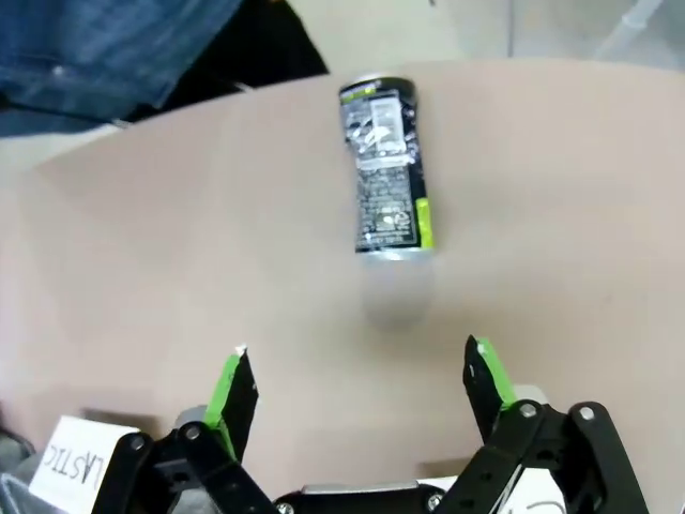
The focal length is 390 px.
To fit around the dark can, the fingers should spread 1.5 in.
